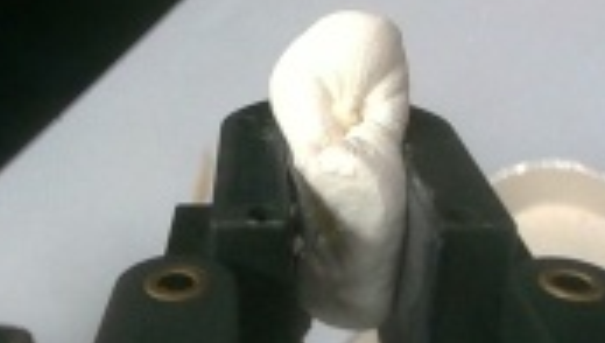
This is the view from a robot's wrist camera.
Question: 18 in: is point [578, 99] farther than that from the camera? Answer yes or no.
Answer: No.

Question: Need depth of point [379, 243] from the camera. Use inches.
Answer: 3.6 in.

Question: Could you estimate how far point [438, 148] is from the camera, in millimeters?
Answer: 95 mm.

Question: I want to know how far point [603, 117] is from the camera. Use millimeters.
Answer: 322 mm.

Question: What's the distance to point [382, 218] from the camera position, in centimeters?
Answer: 9.0 cm.

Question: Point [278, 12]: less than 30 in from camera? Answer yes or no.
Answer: Yes.

